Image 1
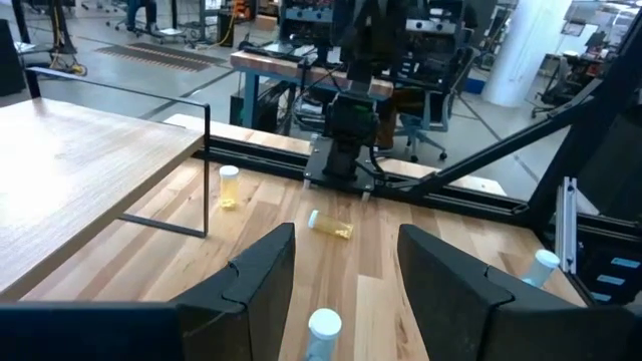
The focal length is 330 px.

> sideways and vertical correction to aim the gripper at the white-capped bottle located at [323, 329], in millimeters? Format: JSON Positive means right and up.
{"right_mm": -10, "up_mm": -148}
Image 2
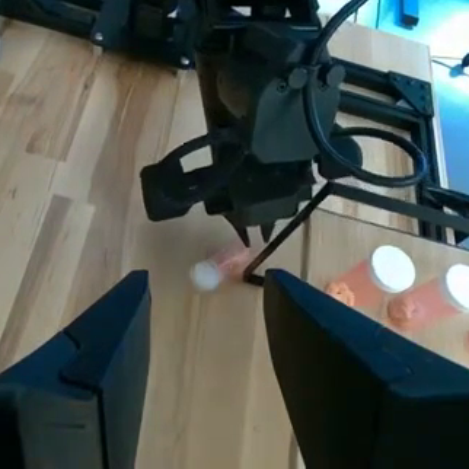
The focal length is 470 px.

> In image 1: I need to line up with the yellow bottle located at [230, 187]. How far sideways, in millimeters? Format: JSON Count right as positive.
{"right_mm": -146}
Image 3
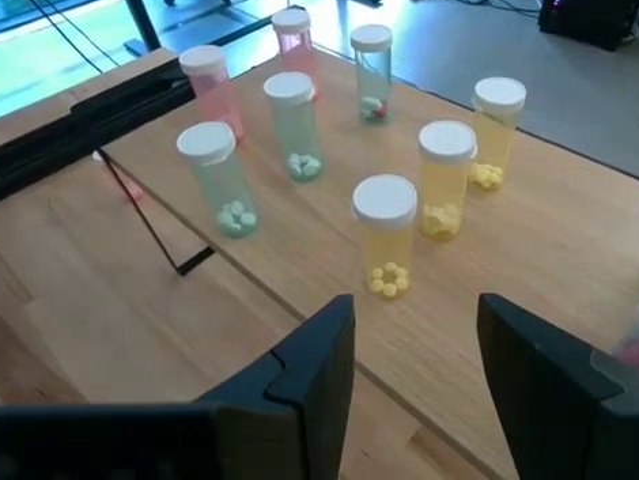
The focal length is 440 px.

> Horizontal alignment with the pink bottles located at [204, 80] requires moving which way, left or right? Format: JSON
{"estimate": "left"}
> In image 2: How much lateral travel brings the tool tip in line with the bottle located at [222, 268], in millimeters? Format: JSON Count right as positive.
{"right_mm": 42}
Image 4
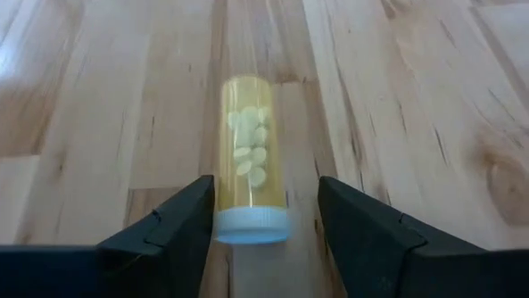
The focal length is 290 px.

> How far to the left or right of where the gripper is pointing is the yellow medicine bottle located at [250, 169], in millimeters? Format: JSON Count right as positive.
{"right_mm": -8}
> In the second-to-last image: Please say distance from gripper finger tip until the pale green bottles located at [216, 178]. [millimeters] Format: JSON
{"estimate_mm": 151}
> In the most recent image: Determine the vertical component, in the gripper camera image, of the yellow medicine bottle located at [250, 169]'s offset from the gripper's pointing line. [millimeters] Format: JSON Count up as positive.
{"up_mm": 11}
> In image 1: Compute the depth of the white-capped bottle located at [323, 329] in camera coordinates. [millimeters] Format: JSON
{"estimate_mm": 266}
